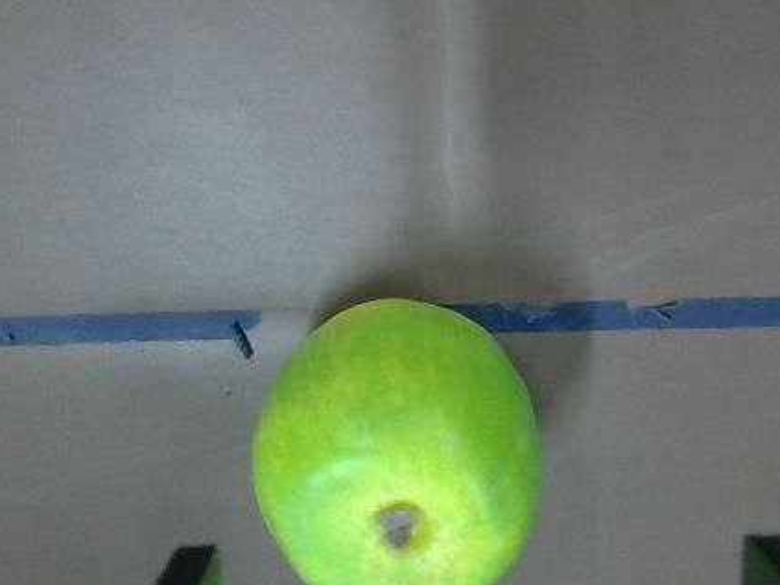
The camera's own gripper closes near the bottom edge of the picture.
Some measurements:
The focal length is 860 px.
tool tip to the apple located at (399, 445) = 4.4 cm
